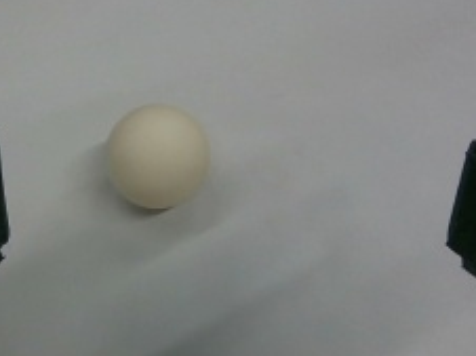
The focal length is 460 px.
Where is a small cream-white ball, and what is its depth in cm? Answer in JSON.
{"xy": [156, 159], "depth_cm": 16.2}
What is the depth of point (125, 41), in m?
0.245
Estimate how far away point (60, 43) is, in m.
0.241
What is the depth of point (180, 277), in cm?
17.0
